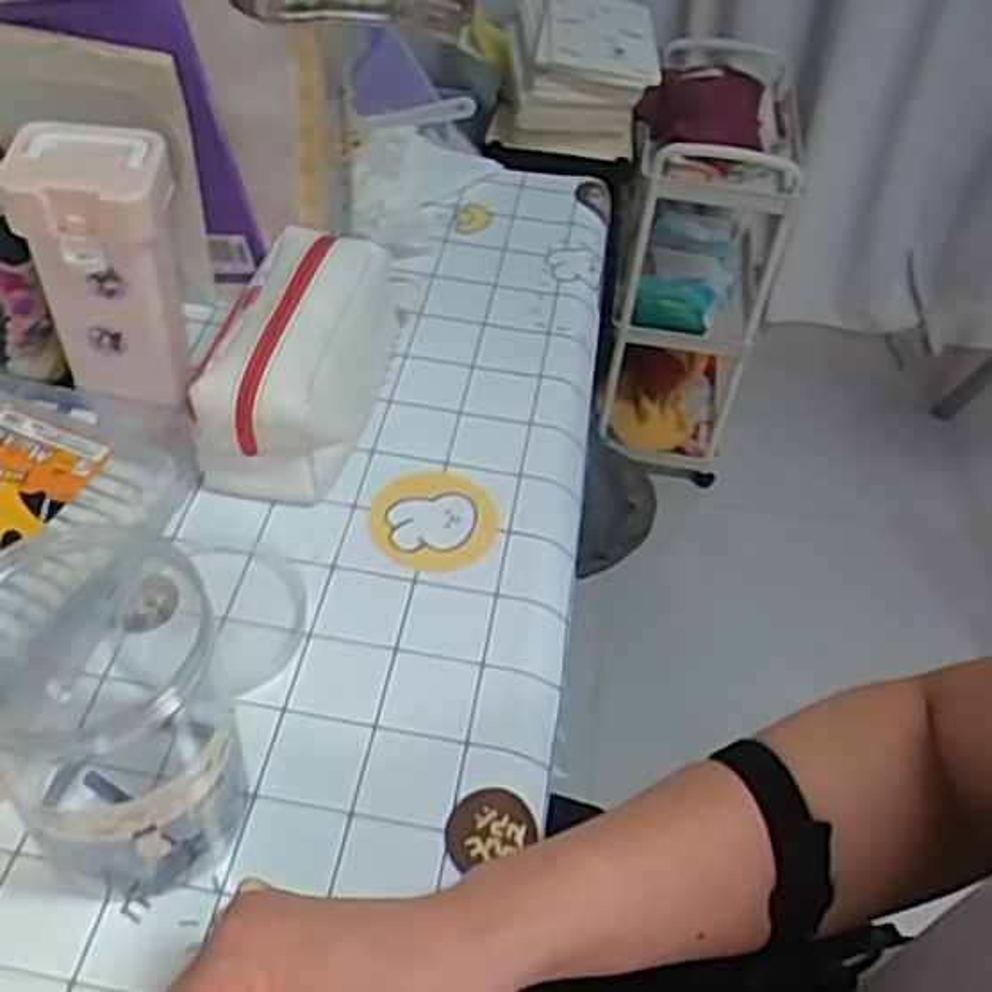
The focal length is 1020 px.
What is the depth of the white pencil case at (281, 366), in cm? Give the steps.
Edge pixels: (357, 238), (229, 495)
True size ≈ 18.5 cm
Size in pixels = √((357 − 229)² + (495 − 238)²) = 287 px
Distance from the camera = focal length × true size ÷ size in pixels = 1020 × 18.5 ÷ 287 = 65.7 cm
